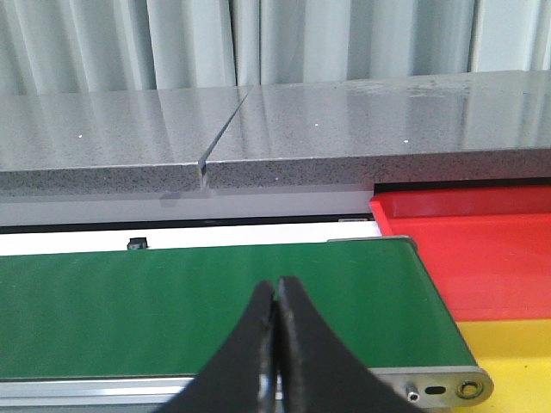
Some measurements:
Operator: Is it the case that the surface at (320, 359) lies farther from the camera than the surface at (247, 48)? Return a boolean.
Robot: false
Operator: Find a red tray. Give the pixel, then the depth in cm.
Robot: (481, 246), 49 centimetres
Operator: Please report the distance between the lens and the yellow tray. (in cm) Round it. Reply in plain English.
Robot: About 33 centimetres.
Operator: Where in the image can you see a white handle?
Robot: This image doesn't seem to have a white handle in it.
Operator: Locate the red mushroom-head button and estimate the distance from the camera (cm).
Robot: I don't see any red mushroom-head button in this image.
